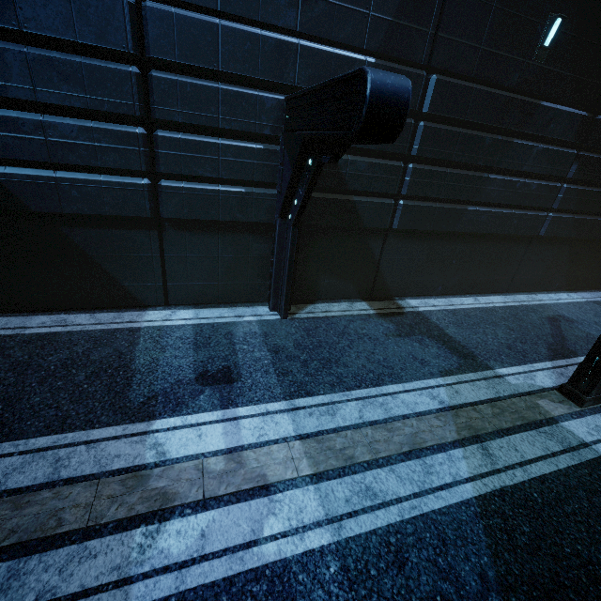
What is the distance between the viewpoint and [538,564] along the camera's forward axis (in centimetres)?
357

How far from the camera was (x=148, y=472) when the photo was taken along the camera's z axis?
3.96 meters

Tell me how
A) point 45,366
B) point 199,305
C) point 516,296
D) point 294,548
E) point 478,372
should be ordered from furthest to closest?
point 516,296
point 199,305
point 478,372
point 45,366
point 294,548

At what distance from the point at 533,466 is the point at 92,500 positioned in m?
6.33

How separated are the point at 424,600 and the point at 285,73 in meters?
8.36

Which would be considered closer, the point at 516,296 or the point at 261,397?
the point at 261,397

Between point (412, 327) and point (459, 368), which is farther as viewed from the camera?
point (412, 327)

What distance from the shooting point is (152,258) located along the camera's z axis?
7.09 m

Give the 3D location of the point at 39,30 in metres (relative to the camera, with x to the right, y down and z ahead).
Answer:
(-4.14, -4.29, 4.77)

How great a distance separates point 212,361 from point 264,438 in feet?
6.84

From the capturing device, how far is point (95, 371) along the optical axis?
5.48 metres

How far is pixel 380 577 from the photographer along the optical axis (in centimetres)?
329

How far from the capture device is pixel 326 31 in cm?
607

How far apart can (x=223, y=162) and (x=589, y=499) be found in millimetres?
8521

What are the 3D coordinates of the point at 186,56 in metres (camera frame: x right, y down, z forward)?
(-2.07, -4.42, 5.45)

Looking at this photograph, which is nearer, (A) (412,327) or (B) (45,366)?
(B) (45,366)

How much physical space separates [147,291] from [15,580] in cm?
547

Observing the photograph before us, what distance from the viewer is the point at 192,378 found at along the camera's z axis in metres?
5.61

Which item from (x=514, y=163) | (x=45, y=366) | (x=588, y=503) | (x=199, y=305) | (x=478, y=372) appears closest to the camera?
(x=588, y=503)

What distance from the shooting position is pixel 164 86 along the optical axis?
5.55 m

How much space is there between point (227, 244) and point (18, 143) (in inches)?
161

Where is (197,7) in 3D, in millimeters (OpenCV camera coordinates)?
(-1857, -5299, 5426)

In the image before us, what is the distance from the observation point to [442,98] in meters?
7.18
